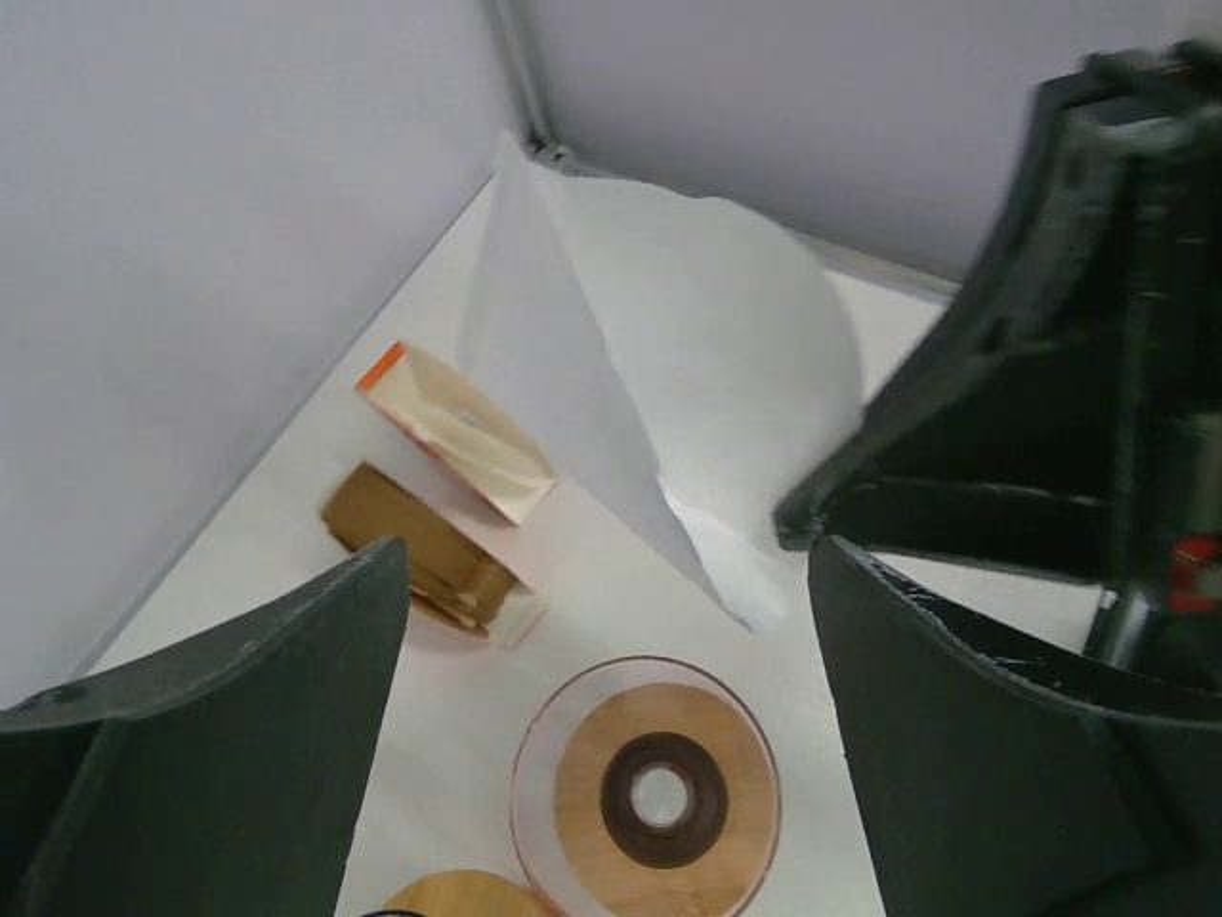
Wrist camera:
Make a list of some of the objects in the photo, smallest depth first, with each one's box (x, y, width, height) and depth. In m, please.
round wooden disc: [554, 682, 225, 235], 0.400 m
tape roll: [512, 657, 269, 260], 0.401 m
brown cardboard box: [321, 464, 219, 182], 0.566 m

